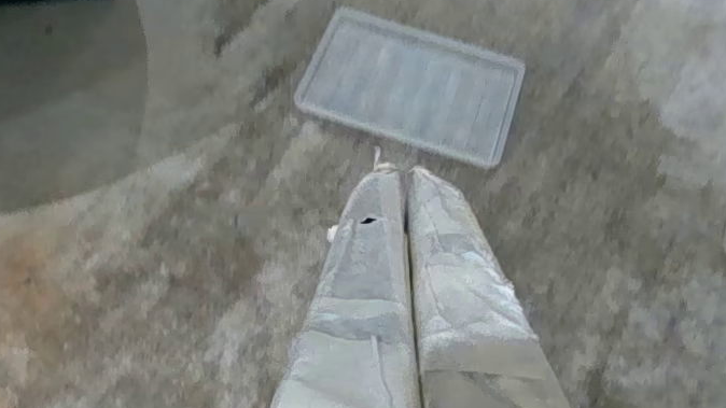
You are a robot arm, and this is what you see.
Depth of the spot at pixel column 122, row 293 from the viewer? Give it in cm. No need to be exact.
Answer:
Approximately 74 cm.
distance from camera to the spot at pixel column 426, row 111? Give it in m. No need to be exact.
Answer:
The spot at pixel column 426, row 111 sits about 0.90 m away.
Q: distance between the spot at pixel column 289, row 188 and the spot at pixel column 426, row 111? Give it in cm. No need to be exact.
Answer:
It comes to 21 cm.
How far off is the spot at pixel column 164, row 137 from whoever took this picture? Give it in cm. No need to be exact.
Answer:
Close to 85 cm.
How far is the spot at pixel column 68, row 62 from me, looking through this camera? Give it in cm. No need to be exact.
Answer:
90 cm or so.
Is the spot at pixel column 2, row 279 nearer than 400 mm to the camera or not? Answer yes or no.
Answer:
No.
